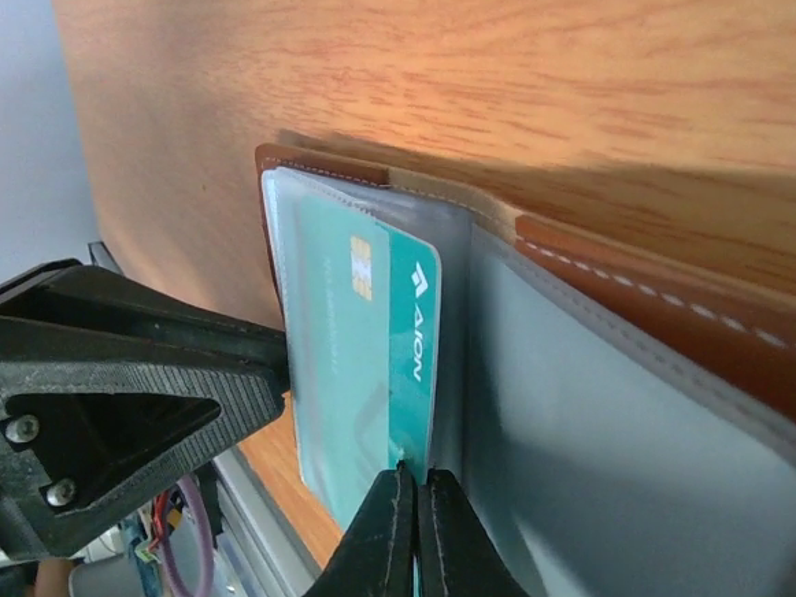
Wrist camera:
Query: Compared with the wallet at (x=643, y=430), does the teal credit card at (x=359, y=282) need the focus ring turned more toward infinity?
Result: yes
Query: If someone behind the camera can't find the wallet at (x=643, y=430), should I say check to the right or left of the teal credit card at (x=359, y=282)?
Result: right
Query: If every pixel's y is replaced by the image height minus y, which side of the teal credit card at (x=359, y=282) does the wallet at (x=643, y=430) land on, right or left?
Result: right
